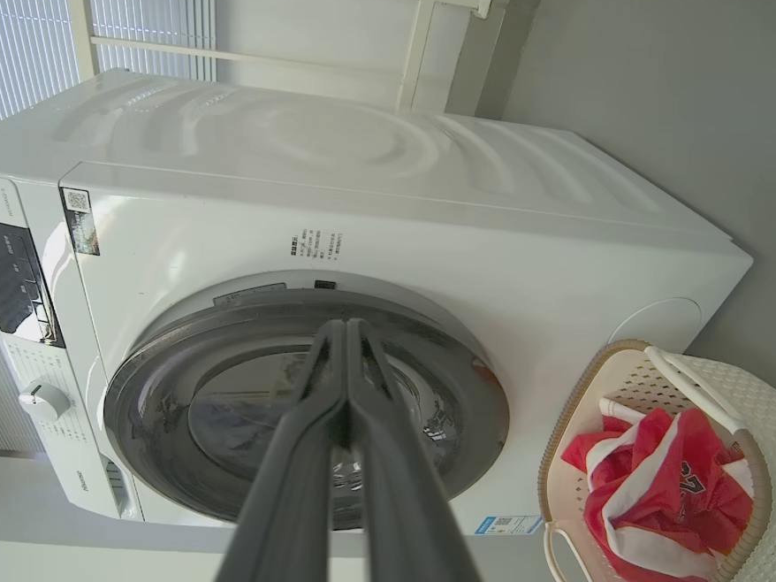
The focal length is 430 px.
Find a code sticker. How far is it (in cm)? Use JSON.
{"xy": [78, 202], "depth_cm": 38.5}
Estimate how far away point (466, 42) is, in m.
1.16
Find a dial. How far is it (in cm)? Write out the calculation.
Position in the image: (42, 402)
Edges: (28, 385), (59, 416)
Size in pixels = sqrt((59 - 28)**2 + (416 - 385)**2) = 44 px
Actual size ~ 5.3 cm
Depth = focal length * actual size / size in pixels = 430 * 5.3 / 44 = 51.8 cm
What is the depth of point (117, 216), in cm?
39.1
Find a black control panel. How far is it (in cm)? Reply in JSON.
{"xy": [6, 278], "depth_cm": 43.8}
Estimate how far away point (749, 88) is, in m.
0.47
